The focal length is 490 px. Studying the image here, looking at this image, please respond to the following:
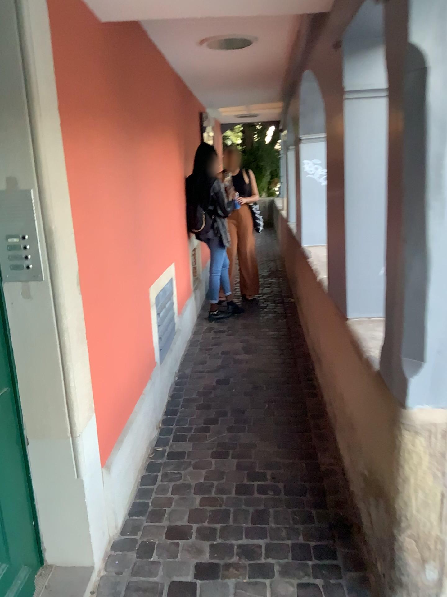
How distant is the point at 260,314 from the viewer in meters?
4.73

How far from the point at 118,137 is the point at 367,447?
1.61m

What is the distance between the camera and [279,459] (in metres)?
2.44

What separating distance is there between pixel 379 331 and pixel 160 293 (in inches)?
61.3

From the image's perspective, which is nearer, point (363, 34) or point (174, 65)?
point (363, 34)

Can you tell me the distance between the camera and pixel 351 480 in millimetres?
2125

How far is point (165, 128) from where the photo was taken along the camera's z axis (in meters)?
3.29

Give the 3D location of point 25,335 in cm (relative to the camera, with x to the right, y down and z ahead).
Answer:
(-63, 14, 157)

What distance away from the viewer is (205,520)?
2025 millimetres

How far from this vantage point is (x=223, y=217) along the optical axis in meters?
4.55

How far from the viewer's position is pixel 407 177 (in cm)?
125

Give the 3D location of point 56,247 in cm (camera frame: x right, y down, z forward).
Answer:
(-51, -14, 151)

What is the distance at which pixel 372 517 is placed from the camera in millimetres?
1660

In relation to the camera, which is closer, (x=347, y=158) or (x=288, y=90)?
(x=347, y=158)

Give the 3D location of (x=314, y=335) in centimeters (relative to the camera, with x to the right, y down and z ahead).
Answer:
(69, 33, 374)

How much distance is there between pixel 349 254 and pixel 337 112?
626mm

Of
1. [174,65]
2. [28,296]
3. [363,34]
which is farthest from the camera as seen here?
[174,65]

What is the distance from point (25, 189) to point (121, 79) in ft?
3.30

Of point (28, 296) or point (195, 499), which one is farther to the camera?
point (195, 499)

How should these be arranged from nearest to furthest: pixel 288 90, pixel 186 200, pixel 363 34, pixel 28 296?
1. pixel 28 296
2. pixel 363 34
3. pixel 186 200
4. pixel 288 90

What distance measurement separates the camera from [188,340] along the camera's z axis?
4.14 meters

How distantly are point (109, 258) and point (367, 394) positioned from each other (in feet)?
3.70

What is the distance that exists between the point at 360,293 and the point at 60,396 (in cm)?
132
